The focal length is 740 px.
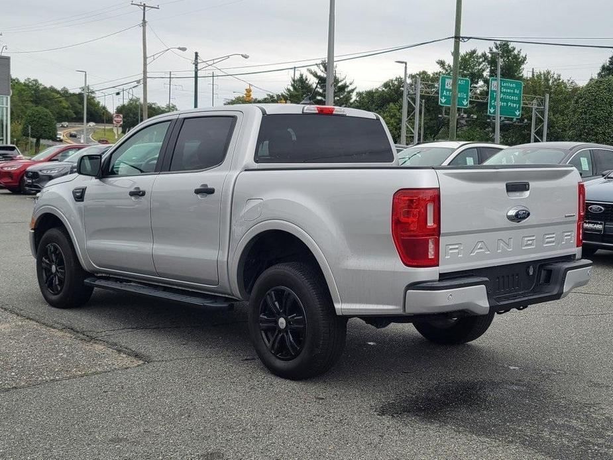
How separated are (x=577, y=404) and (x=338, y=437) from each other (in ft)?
5.27

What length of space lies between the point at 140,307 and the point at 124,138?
1.75m

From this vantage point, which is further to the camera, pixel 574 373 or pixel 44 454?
pixel 574 373

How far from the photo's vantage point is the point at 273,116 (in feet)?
18.6

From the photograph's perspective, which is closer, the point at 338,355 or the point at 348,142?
the point at 338,355

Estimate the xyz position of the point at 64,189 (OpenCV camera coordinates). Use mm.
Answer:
(-2306, -389, 7023)

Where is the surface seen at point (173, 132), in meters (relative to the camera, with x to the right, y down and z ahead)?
(-1.10, -0.81, 6.11)

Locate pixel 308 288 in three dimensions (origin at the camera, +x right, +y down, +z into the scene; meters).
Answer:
(0.01, 0.37, 4.68)

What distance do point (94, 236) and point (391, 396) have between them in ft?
10.8

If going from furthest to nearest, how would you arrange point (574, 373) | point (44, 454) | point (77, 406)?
point (574, 373), point (77, 406), point (44, 454)

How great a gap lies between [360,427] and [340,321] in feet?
2.71

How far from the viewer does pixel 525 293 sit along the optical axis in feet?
15.8

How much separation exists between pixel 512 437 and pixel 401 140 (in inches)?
1893

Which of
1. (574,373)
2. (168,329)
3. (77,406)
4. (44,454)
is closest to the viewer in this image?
(44,454)

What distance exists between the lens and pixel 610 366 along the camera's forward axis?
5355 millimetres

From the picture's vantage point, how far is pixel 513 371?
5.22 metres

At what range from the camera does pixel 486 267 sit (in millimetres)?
4539

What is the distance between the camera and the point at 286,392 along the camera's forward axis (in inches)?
185

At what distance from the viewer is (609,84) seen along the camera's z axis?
137ft

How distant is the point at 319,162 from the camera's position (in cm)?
583

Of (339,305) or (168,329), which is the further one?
(168,329)

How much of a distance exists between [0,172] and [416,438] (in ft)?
71.0

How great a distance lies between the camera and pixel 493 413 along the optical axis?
4.33m
